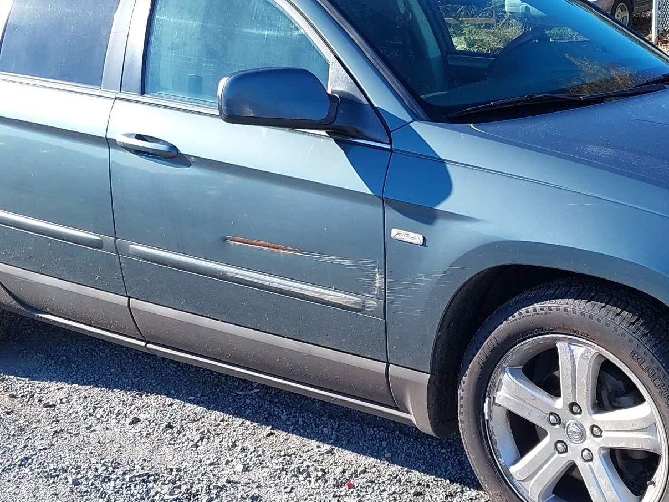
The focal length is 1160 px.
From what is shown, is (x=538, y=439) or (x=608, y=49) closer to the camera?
(x=538, y=439)

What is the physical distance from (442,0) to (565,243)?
1.49 meters

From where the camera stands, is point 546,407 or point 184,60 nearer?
point 546,407

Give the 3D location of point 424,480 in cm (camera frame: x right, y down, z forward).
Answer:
(31, 78, 390)

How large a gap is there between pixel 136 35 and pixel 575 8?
5.57 ft

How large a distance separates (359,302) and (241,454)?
938mm

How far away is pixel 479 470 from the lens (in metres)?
3.44

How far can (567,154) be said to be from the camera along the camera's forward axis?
10.5 feet

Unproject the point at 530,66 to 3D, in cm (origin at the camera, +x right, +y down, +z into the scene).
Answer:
(68, -64, 395)

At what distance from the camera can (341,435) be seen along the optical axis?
4296mm

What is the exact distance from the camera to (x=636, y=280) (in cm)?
295

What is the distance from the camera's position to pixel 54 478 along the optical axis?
4.09m

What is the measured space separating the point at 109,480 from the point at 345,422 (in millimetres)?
893

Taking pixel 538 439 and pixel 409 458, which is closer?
pixel 538 439

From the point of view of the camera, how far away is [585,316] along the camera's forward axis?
305cm

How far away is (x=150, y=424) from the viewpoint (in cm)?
449

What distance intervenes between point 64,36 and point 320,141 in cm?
139

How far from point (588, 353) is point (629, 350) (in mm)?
151

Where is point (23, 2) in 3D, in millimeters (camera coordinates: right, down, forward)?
(-1216, -976, 4670)

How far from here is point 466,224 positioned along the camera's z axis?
10.7 ft

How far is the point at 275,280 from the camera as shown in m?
3.74
